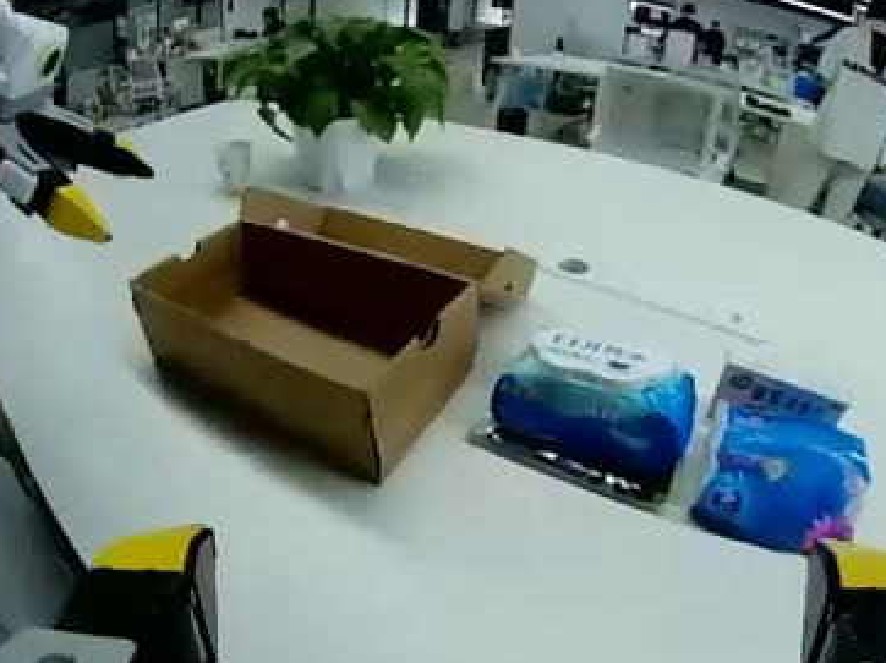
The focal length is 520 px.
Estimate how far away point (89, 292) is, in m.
0.507
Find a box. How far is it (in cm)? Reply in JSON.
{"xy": [324, 333], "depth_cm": 48.4}
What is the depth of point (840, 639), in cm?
6.0
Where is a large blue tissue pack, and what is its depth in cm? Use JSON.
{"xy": [600, 402], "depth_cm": 35.3}
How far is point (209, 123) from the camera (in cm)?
133.2
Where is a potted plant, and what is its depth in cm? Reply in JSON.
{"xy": [351, 79], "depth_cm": 71.0}
